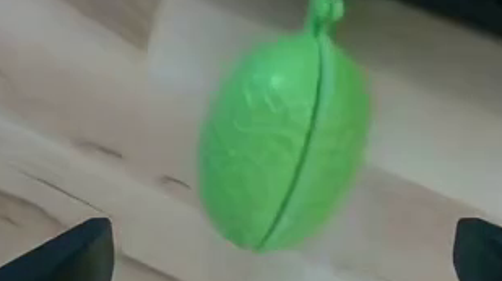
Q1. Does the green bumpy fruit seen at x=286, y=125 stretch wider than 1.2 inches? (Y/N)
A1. Y

